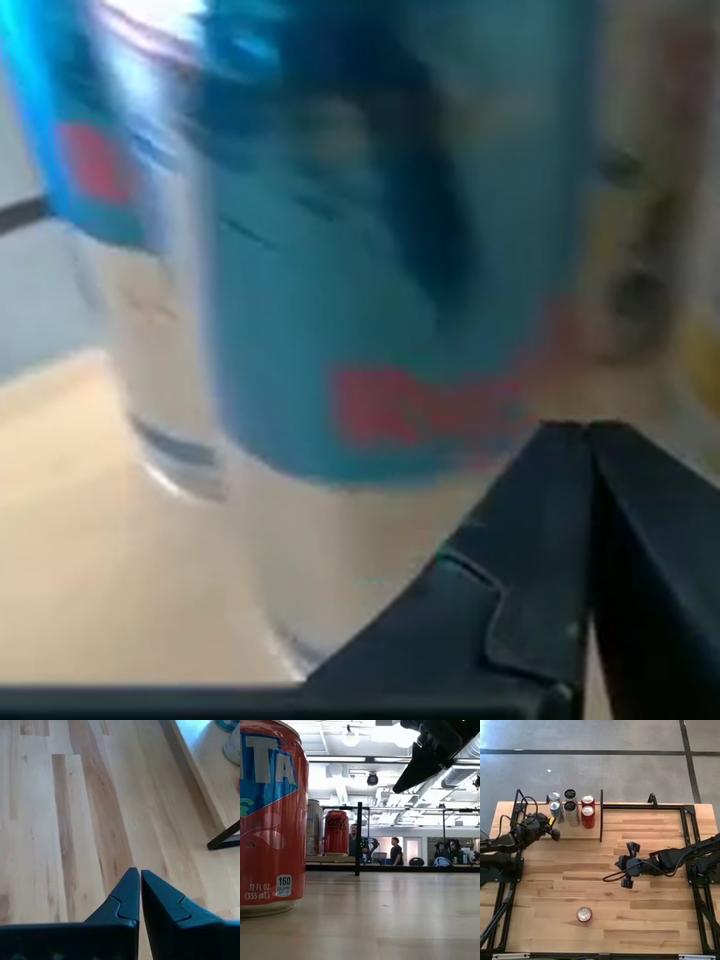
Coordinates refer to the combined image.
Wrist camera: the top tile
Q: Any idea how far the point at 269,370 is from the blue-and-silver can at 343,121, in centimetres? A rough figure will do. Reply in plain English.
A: 4 centimetres
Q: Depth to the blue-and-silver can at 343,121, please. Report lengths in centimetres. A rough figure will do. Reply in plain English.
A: It's 9 centimetres away.
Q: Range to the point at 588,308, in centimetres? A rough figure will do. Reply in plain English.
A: Somewhere near 21 centimetres.
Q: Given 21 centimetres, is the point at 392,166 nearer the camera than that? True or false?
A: True.
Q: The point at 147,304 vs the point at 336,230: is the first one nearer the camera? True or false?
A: False.
